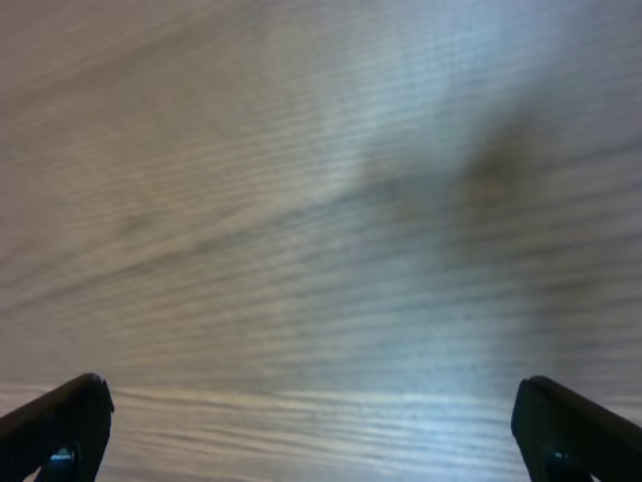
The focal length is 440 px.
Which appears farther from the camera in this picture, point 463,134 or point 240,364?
point 240,364

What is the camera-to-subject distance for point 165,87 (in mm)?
237

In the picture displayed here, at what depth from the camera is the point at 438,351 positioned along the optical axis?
228 mm

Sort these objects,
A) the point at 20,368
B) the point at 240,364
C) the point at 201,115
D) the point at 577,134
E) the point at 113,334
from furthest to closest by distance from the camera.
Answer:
the point at 20,368
the point at 113,334
the point at 240,364
the point at 201,115
the point at 577,134

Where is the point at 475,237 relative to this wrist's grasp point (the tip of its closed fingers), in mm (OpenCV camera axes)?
(75, -36, 111)

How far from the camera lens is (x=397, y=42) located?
19.4 centimetres

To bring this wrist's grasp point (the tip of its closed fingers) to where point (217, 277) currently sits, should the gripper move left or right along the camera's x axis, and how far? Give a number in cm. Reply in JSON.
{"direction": "left", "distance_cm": 6.0}

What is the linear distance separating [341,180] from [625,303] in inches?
5.49

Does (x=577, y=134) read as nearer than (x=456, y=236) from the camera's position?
Yes

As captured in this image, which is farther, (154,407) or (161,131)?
(154,407)

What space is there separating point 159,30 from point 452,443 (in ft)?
0.902

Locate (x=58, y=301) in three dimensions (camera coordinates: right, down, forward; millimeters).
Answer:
(-192, 45, 312)

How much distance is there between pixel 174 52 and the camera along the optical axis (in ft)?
0.752

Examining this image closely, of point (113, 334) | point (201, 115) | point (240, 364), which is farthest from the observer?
point (113, 334)

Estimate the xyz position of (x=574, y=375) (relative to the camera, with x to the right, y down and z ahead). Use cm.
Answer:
(12.1, 6.4, 20.9)

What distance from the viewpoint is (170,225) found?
26.1cm

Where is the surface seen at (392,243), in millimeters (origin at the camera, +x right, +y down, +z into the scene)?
(36, 1, 220)

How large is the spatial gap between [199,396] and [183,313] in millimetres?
61

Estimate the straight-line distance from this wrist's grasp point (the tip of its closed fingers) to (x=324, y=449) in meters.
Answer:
0.198

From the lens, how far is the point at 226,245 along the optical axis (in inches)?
9.91

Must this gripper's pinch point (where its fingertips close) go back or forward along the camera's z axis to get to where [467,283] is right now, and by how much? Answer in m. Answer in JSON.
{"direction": "forward", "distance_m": 0.118}

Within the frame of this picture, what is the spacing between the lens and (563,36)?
17.4cm

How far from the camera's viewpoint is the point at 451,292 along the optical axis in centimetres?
21.7

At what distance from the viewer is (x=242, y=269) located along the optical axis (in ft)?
0.829

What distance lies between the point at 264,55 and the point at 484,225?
5.32 inches

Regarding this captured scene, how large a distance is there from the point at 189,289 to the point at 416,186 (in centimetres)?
15.2

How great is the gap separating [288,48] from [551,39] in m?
0.115
